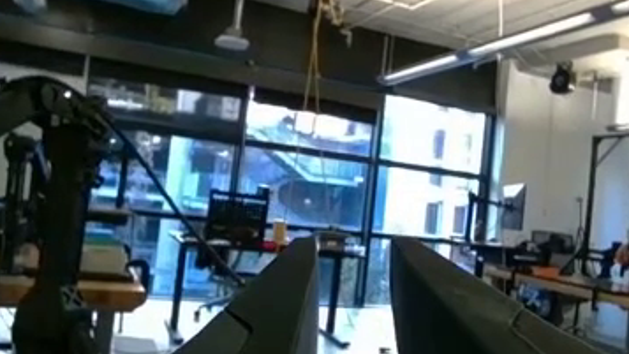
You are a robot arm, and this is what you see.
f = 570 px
**What distance is there between the spot at pixel 330,83 and the spot at pixel 585,78? Answer in centimeters.**
249 cm

**Find the real distance, not the image one, between the spot at pixel 476,291 and the spot at pixel 610,287. Answer in centimeters.**
356 cm

**How far away from the viewer does the spot at pixel 476,291 sit? Answer in centimeters.**
8 cm

**I'd like to know which is nearer the camera: the spot at pixel 585,78 or the spot at pixel 610,287.**
The spot at pixel 610,287

**Depth comparison between the spot at pixel 101,50 and the spot at pixel 413,64: which is farther?**
The spot at pixel 413,64

**Where along the depth axis is the spot at pixel 330,83, counting from the camera? Answer in centimeters.**
509 cm

**what is distance of the spot at pixel 286,152 to the camera
Answer in centimeters.**
502 cm

